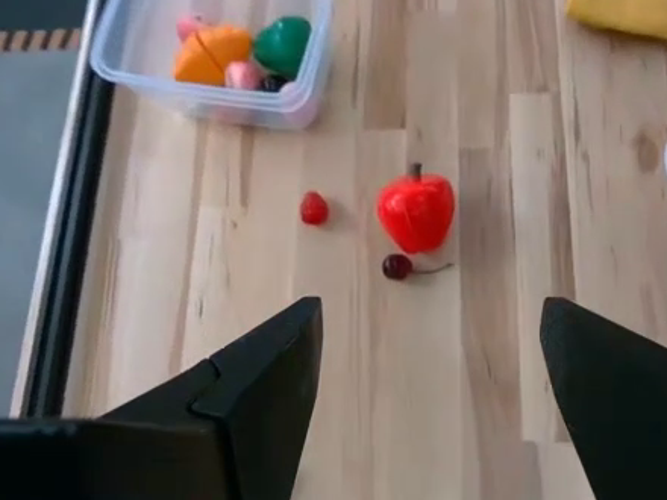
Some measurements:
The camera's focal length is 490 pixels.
- is the small red berry seen at (314,211) left of the jaws
True or false?
= True
- My fingers vs the tiny dark berry seen at (396,265): how far apart, left to right? Give it in cm. Digits only. Count right as positive.
= -1.2
